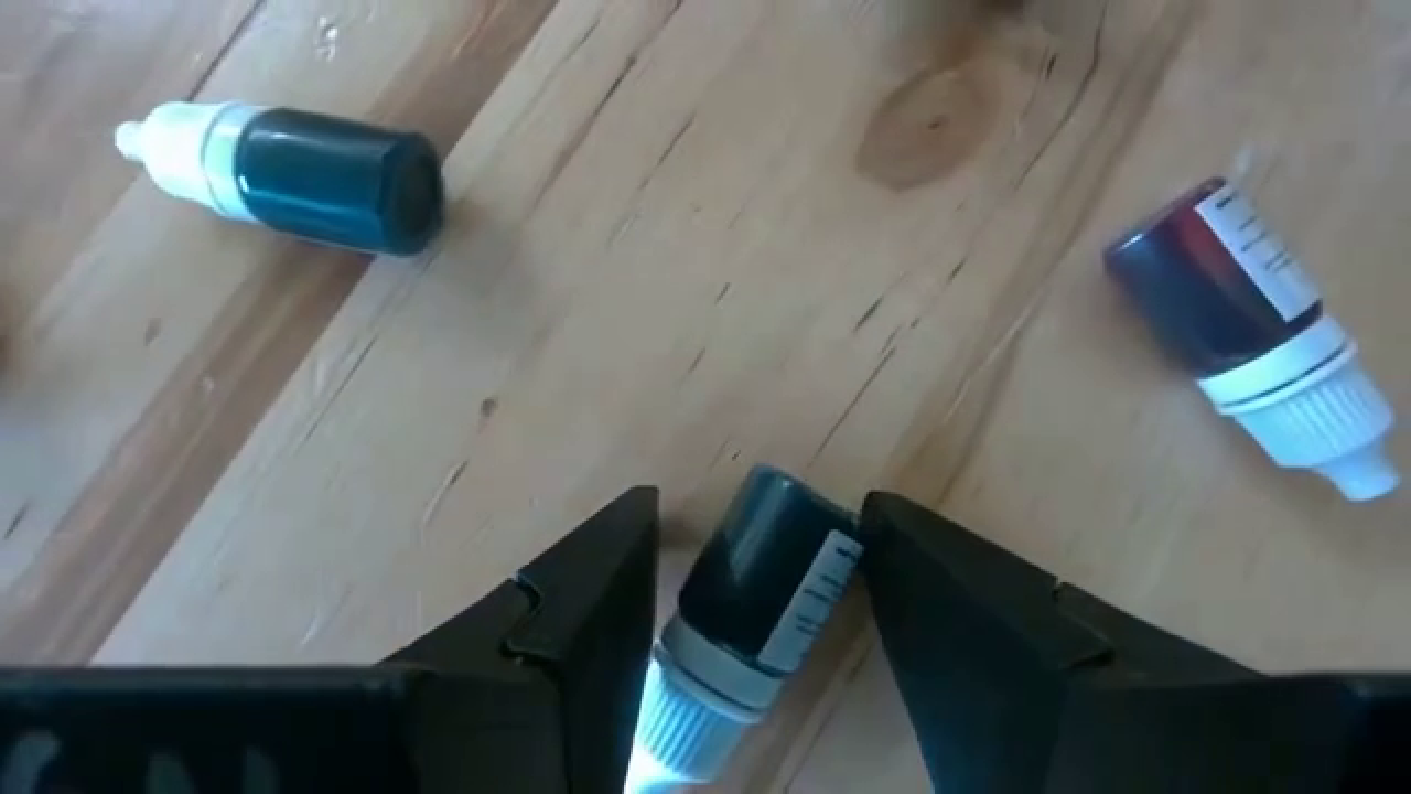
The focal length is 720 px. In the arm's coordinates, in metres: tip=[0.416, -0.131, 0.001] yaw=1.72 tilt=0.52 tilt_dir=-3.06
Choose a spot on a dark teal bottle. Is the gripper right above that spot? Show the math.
Dark teal bottle: pixel (298, 181)
Where the gripper would land: (776, 527)
Offset right in the image ≈ -0.066 m
Offset up in the image ≈ 0.045 m
Image right, in the arm's axes = (cos(yaw), sin(yaw)) = (cos(1.72), sin(1.72)) = (-0.149, 0.989)
Image up, in the arm's axes = (-sin(yaw), cos(yaw)) = (-0.989, -0.149)
Move = offset right × image right + offset up × image up = -0.066 × (-0.149, 0.989) + 0.045 × (-0.989, -0.149) = (-0.035, -0.072) m
Target = tip + move = (0.416, -0.131) + (-0.035, -0.072) = (0.381, -0.203) m
Distance to move = √((-0.035)² + (-0.072)²) = 0.080 m
Lined up (within 0.02 m)? 0.080 ≥ 0.02, so no
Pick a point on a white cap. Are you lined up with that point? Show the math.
White cap: pixel (697, 711)
Where the gripper would land: (776, 527)
Offset right in the image ≈ -0.012 m
Offset up in the image ≈ -0.022 m
Image right, in the arm's axes = (cos(yaw), sin(yaw)) = (cos(1.72), sin(1.72)) = (-0.149, 0.989)
Image up, in the arm's axes = (-sin(yaw), cos(yaw)) = (-0.989, -0.149)
Move = offset right × image right + offset up × image up = -0.012 × (-0.149, 0.989) + (-0.022) × (-0.989, -0.149) = (0.024, -0.009) m
Target = tip + move = (0.416, -0.131) + (0.024, -0.009) = (0.440, -0.140) m
Distance to move = √(0.024² + (-0.009)²) = 0.026 m
Lined up (within 0.02 m)? 0.026 ≥ 0.02, so no
